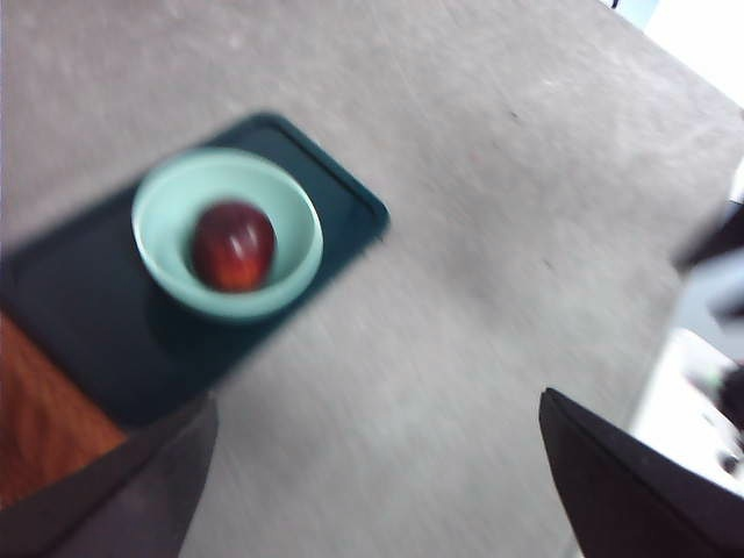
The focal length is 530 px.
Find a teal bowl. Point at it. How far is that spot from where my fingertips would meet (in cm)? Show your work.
Where the fingertips would meet: pixel (385, 406), depth ≈ 12.3 cm
Teal bowl: pixel (198, 179), depth ≈ 39.1 cm
Ahead = object depth − fingertip depth = 39.1 − 12.3 = 26.8 cm
Right of the fingertips ≈ -13.6 cm
Down from the fingertips ≈ -10.4 cm
Total distance = √(ahead² + right² + down²) = √(26.8² + (-13.6)² + (-10.4)²) = 31.8 cm
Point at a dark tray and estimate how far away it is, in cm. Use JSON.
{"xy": [78, 290], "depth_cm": 36.3}
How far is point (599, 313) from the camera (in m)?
0.493
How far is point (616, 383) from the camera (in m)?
0.458
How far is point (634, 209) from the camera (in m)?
0.582
